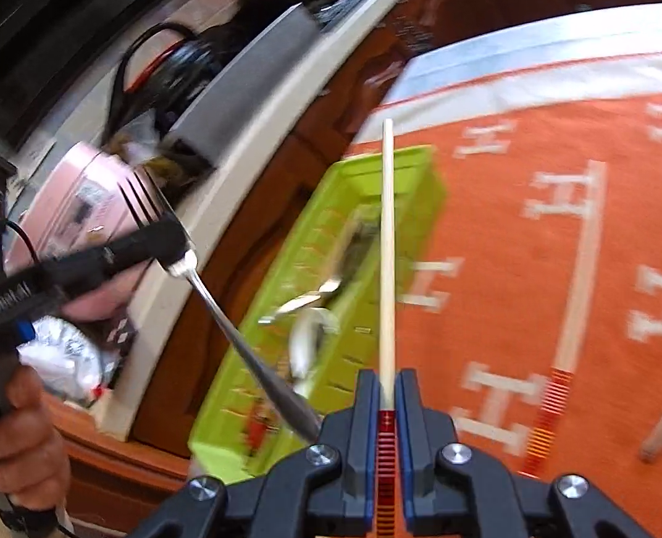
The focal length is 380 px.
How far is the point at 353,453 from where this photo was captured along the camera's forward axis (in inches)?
3.18

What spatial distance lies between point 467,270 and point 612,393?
130mm

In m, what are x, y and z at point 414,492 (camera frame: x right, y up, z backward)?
(0.017, -0.048, -0.069)

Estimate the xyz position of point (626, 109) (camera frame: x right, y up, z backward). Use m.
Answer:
(0.224, 0.130, -0.208)

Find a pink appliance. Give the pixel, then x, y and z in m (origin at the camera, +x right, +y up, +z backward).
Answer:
[75,195], at (-0.343, 0.098, -0.411)

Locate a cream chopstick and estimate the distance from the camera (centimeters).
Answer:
[386, 238], 15.3 centimeters

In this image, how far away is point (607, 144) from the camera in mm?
209

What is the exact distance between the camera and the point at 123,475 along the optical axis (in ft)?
1.092

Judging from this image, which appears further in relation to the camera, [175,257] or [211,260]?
[211,260]

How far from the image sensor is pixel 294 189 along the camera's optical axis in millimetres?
549

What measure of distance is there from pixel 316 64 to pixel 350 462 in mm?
583

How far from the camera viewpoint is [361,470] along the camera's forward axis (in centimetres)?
7.4

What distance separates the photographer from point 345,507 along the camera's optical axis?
0.222 ft

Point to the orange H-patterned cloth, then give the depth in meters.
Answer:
[661, 473], 0.100 meters

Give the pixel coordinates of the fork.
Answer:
[270, 383]

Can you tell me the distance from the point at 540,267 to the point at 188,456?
0.465 meters

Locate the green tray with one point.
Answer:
(414,164)

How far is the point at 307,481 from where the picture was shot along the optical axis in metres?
0.072

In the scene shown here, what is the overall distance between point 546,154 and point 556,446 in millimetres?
212

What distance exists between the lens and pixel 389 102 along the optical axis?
0.481 m

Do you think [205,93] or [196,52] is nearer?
[205,93]

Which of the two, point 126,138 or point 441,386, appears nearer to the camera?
point 441,386
